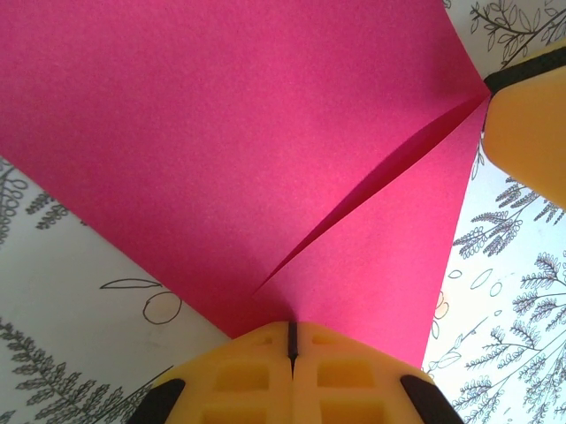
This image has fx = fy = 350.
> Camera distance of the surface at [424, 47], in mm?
Around 87 mm.
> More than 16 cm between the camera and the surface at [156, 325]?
No.
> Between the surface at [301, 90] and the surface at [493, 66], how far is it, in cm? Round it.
Around 6 cm.
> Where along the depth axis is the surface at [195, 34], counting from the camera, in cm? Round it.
Around 7 cm.
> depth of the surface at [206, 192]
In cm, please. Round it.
Around 8 cm.
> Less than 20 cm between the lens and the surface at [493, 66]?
Yes.
